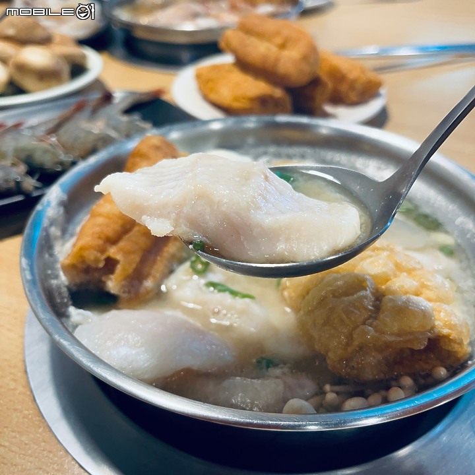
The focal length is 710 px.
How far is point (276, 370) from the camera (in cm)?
29.9
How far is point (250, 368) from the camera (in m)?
0.30
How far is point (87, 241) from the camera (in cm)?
31.9
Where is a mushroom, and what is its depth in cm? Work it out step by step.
Location: (38, 68)
Edges: (10, 66), (70, 72)
Span in the image = sqrt((70 - 10)**2 + (72 - 66)**2) = 60 px
Real span ~ 4.2 cm
Depth = focal length * real span / span in the image = 710 * 4.2 / 60 = 49.7 cm
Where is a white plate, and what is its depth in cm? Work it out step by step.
Location: (209, 111)
Edges: (171, 88), (379, 111)
Span in the image = sqrt((379 - 171)**2 + (111 - 88)**2) = 209 px
Real span ~ 14.1 cm
Depth = focal length * real span / span in the image = 710 * 14.1 / 209 = 47.9 cm
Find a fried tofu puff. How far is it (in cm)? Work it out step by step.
Location: (379, 316)
Edges: (282, 294), (469, 334)
Span in the image = sqrt((469 - 282)**2 + (334 - 294)**2) = 191 px
Real span ~ 7.9 cm
Depth = focal length * real span / span in the image = 710 * 7.9 / 191 = 29.4 cm
